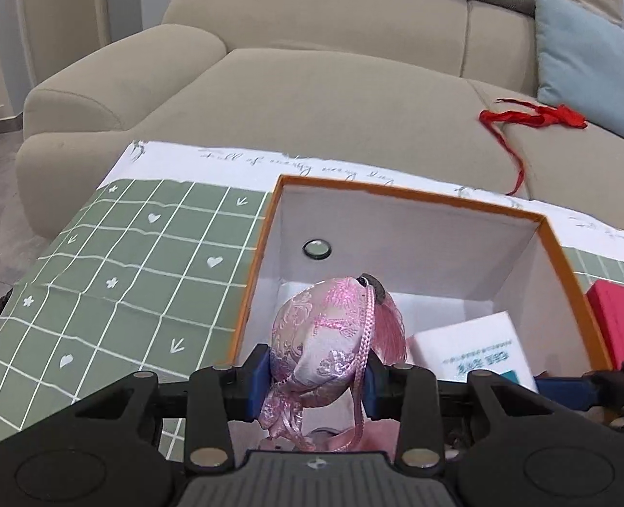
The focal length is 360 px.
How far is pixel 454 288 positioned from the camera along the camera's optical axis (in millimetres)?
315

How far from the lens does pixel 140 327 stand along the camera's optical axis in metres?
0.284

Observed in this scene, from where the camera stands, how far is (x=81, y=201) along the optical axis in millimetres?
589

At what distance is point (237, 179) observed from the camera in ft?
1.458

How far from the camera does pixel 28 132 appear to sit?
592mm

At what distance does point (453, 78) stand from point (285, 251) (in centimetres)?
85.2

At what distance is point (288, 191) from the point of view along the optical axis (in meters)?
0.254

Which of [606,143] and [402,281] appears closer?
[402,281]

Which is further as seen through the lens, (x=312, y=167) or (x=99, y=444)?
(x=312, y=167)

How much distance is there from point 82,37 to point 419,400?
2924mm

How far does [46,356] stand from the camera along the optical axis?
24.9 centimetres

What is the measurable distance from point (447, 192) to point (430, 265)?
20.6 centimetres

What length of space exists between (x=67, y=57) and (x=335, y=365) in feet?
8.997

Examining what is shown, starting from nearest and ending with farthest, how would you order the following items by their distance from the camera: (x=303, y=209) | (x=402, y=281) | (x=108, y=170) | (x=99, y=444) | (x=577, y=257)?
(x=99, y=444) < (x=303, y=209) < (x=402, y=281) < (x=577, y=257) < (x=108, y=170)

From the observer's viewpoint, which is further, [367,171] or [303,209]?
[367,171]

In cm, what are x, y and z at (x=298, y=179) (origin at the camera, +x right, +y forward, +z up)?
(-1.0, 24.9, 5.2)

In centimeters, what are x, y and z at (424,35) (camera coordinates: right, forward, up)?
(33.7, 91.5, 66.4)

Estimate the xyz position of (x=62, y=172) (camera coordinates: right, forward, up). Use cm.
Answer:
(-48.4, 56.7, 16.1)

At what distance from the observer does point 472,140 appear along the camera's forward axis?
595 mm

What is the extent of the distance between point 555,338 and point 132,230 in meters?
0.416

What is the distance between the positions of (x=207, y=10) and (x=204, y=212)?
0.948 m

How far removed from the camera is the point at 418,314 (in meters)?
0.311

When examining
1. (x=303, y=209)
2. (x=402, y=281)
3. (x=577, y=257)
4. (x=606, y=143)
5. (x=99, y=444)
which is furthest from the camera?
(x=606, y=143)
